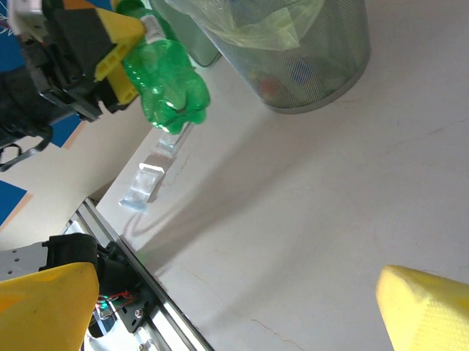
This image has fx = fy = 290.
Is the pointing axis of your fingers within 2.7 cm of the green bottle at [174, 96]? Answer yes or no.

no

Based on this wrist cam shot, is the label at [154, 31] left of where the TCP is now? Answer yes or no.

yes

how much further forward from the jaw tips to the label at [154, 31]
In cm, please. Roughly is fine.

about 22 cm

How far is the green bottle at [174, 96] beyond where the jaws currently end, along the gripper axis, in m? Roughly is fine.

about 0.19 m

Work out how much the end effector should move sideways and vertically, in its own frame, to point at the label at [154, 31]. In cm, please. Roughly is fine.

8 cm to the left and 7 cm up

